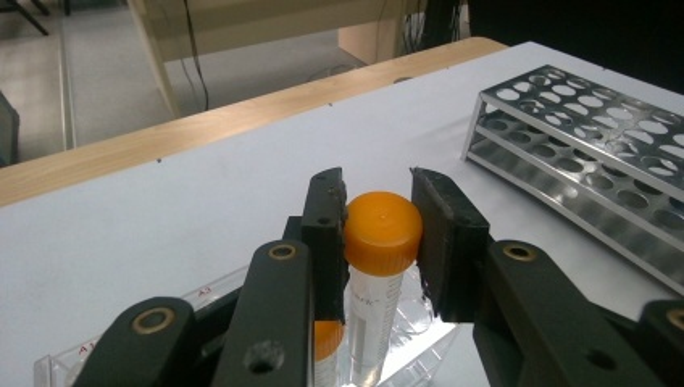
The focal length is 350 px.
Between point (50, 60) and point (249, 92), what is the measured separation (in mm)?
1461

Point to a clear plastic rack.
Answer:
[63, 360]

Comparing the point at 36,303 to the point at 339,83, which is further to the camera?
the point at 339,83

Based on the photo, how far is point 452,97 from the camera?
44.3cm

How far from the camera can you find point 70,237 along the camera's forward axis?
27.2cm

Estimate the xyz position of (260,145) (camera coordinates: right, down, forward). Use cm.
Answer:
(-8.4, -5.0, 36.3)

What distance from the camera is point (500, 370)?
0.217 feet

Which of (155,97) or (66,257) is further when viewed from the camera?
(155,97)

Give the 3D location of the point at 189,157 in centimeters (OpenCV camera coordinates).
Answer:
(-15.2, -3.6, 34.9)

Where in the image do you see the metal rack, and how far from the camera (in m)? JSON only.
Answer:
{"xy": [581, 137], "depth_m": 0.250}

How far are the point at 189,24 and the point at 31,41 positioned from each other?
2.080 metres

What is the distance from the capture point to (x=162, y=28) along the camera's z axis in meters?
1.290

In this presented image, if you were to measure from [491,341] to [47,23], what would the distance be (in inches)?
150.54

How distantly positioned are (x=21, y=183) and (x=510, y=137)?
1.544ft

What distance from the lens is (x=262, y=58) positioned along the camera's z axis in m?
2.197

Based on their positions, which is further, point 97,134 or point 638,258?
point 97,134

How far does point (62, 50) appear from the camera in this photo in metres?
2.354

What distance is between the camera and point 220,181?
0.324 metres

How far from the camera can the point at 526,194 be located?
313 mm

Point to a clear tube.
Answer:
[368, 310]
